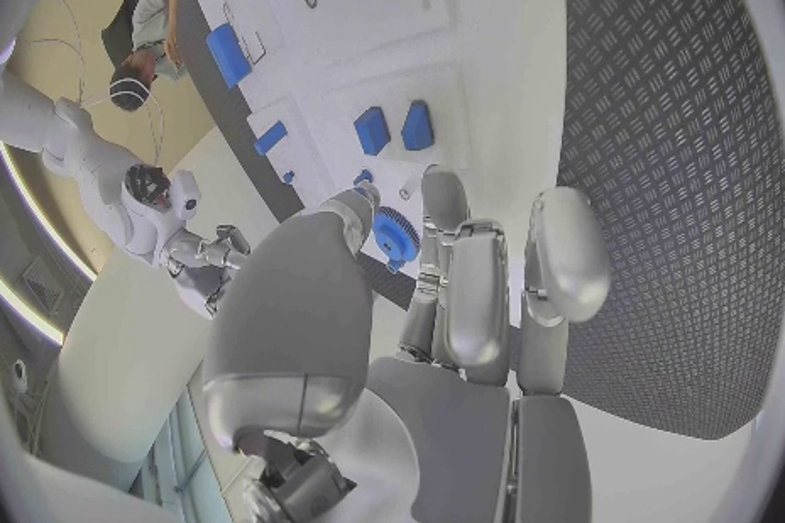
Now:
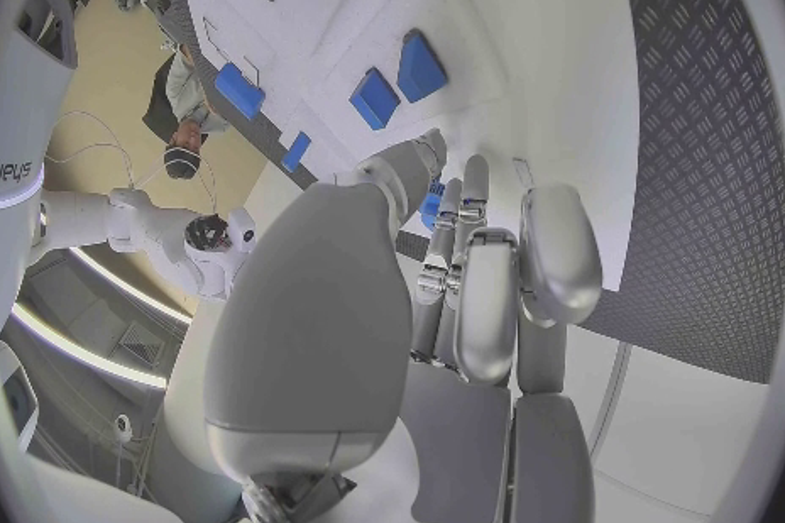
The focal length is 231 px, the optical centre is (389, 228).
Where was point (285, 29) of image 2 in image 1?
[308, 33]
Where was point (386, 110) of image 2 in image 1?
[379, 143]
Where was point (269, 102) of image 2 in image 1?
[253, 80]
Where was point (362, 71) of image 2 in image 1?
[368, 105]
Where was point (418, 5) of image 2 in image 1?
[432, 87]
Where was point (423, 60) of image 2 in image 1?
[423, 125]
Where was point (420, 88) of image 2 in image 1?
[417, 143]
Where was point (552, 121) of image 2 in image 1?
[496, 195]
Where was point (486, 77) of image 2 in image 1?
[460, 152]
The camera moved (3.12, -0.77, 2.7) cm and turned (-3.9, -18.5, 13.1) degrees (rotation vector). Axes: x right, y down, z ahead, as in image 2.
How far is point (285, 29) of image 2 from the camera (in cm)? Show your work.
Match in image 1: (308, 33)
Lens distortion: too large to triangulate
Depth ≈ 12.4 cm
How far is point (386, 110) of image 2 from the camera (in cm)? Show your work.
Match in image 1: (379, 143)
Lens distortion: too large to triangulate
Depth ≈ 11.8 cm
